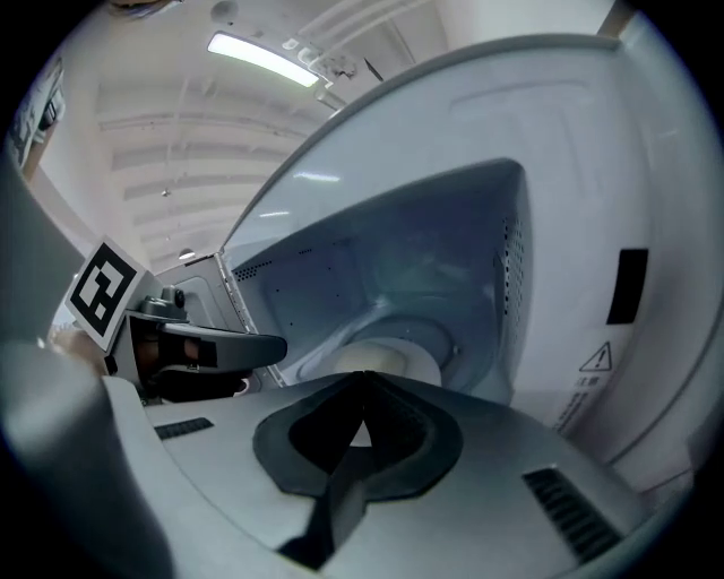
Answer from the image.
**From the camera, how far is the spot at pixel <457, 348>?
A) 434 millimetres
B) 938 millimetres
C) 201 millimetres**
C)

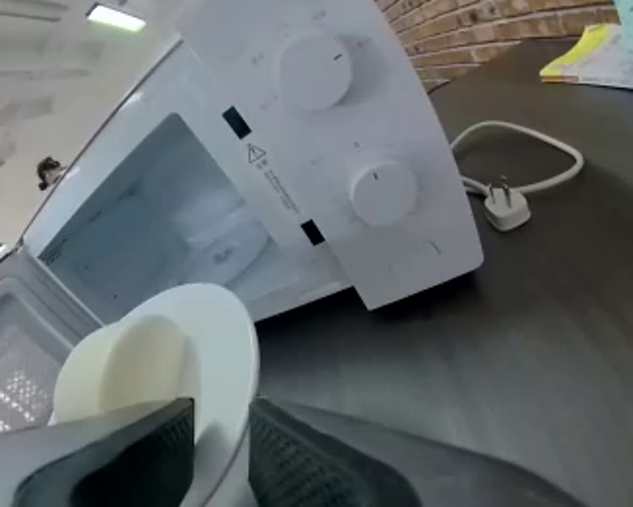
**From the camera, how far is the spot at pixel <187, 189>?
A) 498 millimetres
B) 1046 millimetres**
A)

